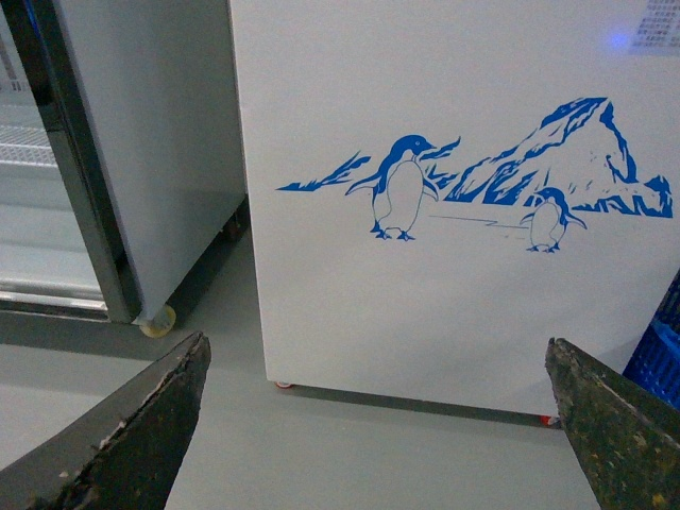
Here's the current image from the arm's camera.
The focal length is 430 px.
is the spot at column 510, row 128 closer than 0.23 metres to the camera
No
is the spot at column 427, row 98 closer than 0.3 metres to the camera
No
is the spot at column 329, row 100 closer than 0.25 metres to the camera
No
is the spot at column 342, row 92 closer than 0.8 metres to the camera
Yes
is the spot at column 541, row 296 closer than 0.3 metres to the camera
No
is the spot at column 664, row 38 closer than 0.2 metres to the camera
No
